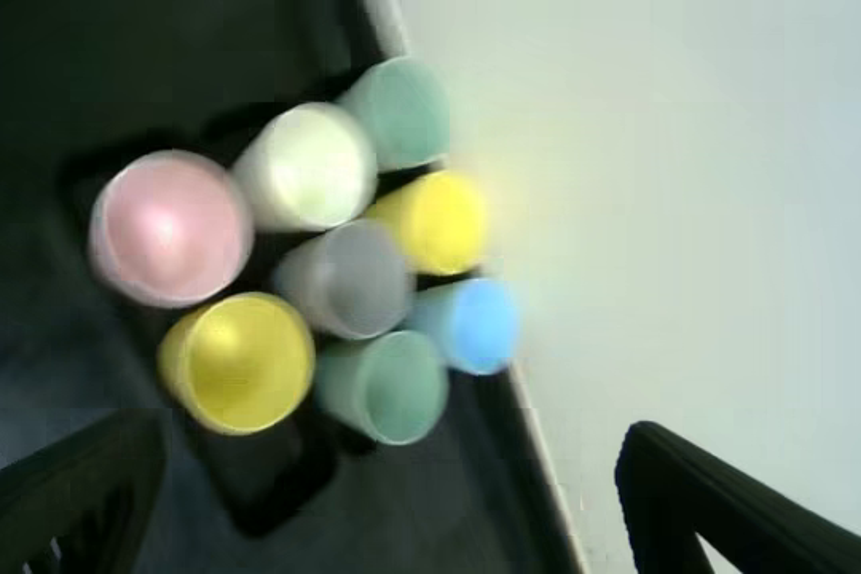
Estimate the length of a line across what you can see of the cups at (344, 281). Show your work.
Actual size ≈ 8.3 cm
Edges: (320, 236), (374, 338)
Size in the image = sqrt((374 - 320)^2 + (338 - 236)^2) = 115 px
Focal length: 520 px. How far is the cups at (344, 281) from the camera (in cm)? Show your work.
Distance = focal length * actual size / size in the image = 520 * 8.3 / 115 = 37.5 cm
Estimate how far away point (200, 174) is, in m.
0.314
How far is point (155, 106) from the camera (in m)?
0.371
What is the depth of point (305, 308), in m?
0.375
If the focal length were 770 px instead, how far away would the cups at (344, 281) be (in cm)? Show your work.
Distance = focal length * actual size / size in the image = 770 * 8.3 / 115 = 55.6 cm
